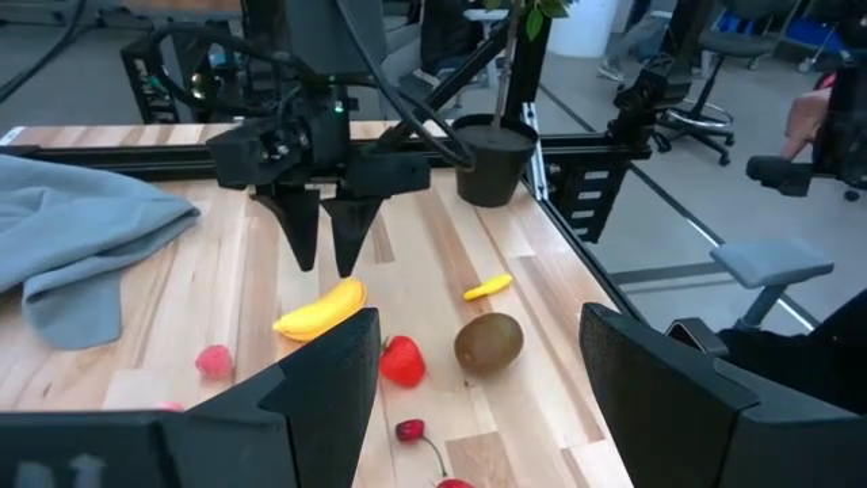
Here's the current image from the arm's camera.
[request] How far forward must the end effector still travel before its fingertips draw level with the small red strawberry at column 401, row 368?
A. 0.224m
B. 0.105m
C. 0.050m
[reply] A.
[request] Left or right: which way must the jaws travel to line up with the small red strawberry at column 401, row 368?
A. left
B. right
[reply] A.
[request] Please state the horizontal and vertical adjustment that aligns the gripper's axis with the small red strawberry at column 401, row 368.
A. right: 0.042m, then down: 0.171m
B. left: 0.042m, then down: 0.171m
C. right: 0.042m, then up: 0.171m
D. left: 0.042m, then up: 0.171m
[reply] B.
